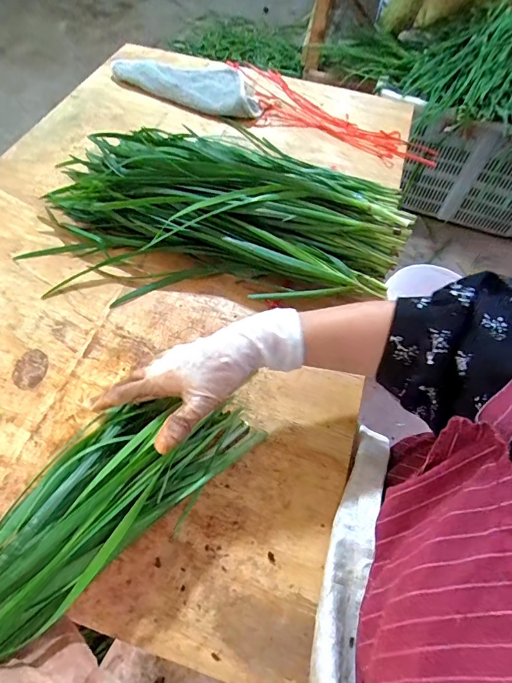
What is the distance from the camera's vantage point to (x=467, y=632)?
0.192m

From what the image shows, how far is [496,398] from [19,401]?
43.0cm

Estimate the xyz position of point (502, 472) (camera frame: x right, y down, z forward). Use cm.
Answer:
(13.0, 6.9, 21.1)

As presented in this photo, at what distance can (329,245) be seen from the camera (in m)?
0.486

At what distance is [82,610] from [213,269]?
1.217ft

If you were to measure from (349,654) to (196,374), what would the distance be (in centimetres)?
24.6

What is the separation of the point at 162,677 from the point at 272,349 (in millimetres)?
305

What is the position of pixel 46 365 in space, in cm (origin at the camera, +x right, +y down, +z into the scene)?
(-23.1, 2.7, 43.9)

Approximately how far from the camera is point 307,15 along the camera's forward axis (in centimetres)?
164.0

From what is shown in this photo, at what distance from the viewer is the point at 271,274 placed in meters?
0.485

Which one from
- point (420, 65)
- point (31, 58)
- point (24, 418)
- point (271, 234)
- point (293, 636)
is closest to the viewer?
point (293, 636)

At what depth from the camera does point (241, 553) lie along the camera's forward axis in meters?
0.352

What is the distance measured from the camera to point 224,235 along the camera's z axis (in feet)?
1.594

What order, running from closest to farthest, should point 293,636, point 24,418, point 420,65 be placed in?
point 293,636, point 24,418, point 420,65

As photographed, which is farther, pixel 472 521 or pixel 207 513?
pixel 207 513

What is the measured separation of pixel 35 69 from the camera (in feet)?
5.808

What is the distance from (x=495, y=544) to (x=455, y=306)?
178 mm

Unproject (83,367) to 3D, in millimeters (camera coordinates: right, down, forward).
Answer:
(-189, 29, 438)

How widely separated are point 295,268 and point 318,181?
0.374ft

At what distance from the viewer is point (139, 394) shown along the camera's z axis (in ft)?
1.141

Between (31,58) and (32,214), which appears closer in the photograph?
(32,214)

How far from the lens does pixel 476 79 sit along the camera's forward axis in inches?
51.84

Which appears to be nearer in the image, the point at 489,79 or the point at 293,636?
the point at 293,636
